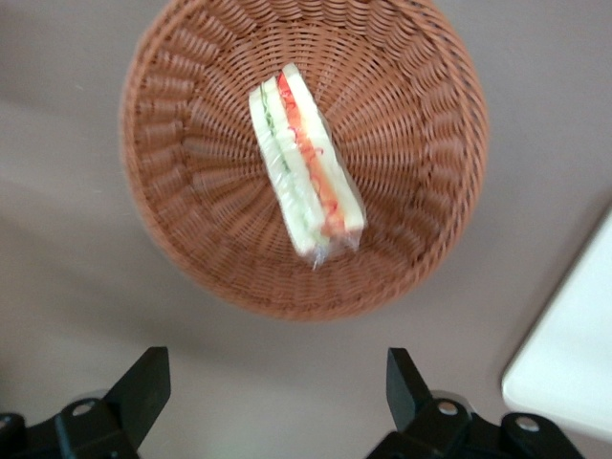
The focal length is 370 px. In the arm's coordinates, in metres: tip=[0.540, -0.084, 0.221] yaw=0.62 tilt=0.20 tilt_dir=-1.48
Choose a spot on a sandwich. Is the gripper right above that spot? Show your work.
Sandwich: pixel (303, 163)
Spot straight below the gripper: (317, 215)
Gap right in the image ≈ -0.002 m
Gap up in the image ≈ 0.064 m
Image right, in the arm's axes = (cos(yaw), sin(yaw)) = (cos(0.62), sin(0.62)) = (0.814, 0.581)
Image up, in the arm's axes = (-sin(yaw), cos(yaw)) = (-0.581, 0.814)
Move = gap right * image right + gap up * image up = -0.002 * (0.814, 0.581) + 0.064 * (-0.581, 0.814) = (-0.039, 0.051) m
New position = tip + move = (0.540, -0.084) + (-0.039, 0.051) = (0.501, -0.033) m
Distance to move = sqrt((-0.039)^2 + 0.051^2) = 0.064 m
Lined up (within 0.02 m)? 0.064 >= 0.02, so no
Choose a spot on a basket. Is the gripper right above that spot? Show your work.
Basket: pixel (153, 142)
Spot straight below the gripper: (317, 215)
Gap right in the image ≈ -0.140 m
Gap up in the image ≈ 0.073 m
Image right, in the arm's axes = (cos(yaw), sin(yaw)) = (cos(0.62), sin(0.62)) = (0.814, 0.581)
Image up, in the arm's axes = (-sin(yaw), cos(yaw)) = (-0.581, 0.814)
Move = gap right * image right + gap up * image up = -0.140 * (0.814, 0.581) + 0.073 * (-0.581, 0.814) = (-0.156, -0.022) m
New position = tip + move = (0.540, -0.084) + (-0.156, -0.022) = (0.384, -0.106) m
Distance to move = sqrt((-0.156)^2 + (-0.022)^2) = 0.158 m
Lined up (within 0.02 m)? 0.158 >= 0.02, so no
